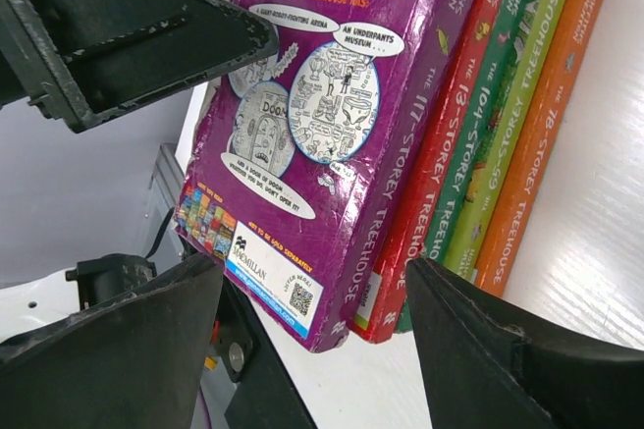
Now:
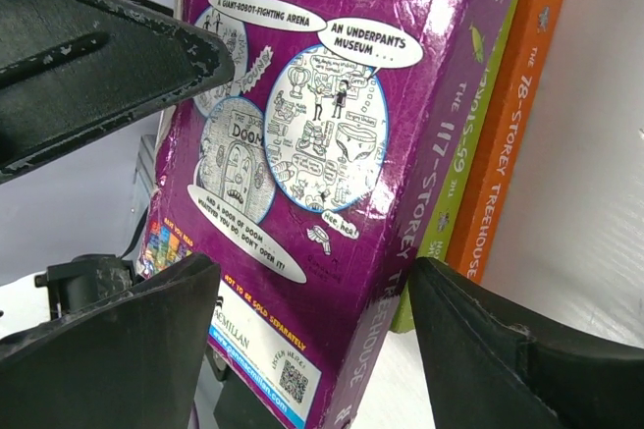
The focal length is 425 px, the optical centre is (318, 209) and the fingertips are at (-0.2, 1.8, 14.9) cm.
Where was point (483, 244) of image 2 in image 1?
[508, 254]
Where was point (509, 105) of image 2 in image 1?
[538, 134]
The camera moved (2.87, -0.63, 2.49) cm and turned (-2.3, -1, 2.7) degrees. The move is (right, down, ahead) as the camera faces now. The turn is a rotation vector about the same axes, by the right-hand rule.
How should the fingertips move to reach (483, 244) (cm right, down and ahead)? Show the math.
Match in image 1: (508, 254)
Lens distortion: small
Without the rotation = (508, 254) rotated by (2.3, 1, -2.7) degrees = (518, 228)
Shift in x = 518 - 483 = 35 px
Pixels from centre = 518 - 318 = 200 px
Depth = (focal length × move right - pixels from centre × move ahead) / shift = (425 × 2.87 - 200 × 2.49) / 35 = (1219.75 - 498) / 35 = 721.75 / 35 = 20.6 cm
Right of the camera = (x - centre x) × depth / focal length = (483 - 318) × 20.6 / 425 = 8.0 cm
Down from the camera = (y - centre y) × depth / focal length = (244 - 209) × 20.6 / 425 = 1.7 cm
Offset = (right, down, depth) - fingertips = (8.0, 1.7, 20.6) - (-0.2, 1.8, 14.9) = (8.2, -0.1, 5.7) cm
Would closing now pinch that exact spot? no
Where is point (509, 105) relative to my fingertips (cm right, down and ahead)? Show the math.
Match in image 1: (538, 134)
Lens distortion: small
Without the rotation = (538, 134) rotated by (2.3, 1, -2.7) degrees = (545, 105)
Shift in x = 545 - 509 = 36 px
Pixels from centre = 545 - 318 = 227 px
Depth = (focal length × move right - pixels from centre × move ahead) / shift = (425 × 2.87 - 227 × 2.49) / 36 = (1219.75 - 565.23) / 36 = 654.52 / 36 = 18.2 cm
Right of the camera = (x - centre x) × depth / focal length = (509 - 318) × 18.2 / 425 = 8.2 cm
Down from the camera = (y - centre y) × depth / focal length = (105 - 209) × 18.2 / 425 = -4.5 cm
Offset = (right, down, depth) - fingertips = (8.2, -4.5, 18.2) - (-0.2, 1.8, 14.9) = (8.4, -6.3, 3.3) cm
Would closing now pinch that exact spot? no
